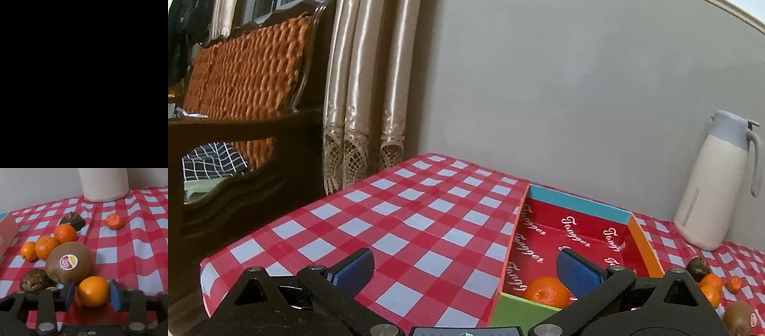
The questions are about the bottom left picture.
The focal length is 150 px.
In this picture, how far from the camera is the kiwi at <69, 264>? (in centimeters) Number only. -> 15.8
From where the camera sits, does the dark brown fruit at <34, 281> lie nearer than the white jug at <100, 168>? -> yes
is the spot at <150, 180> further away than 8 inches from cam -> yes
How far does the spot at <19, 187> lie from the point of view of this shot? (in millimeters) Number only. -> 492
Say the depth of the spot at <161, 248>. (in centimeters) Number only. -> 18.4
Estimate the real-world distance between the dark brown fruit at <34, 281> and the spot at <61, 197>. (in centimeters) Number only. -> 39.8
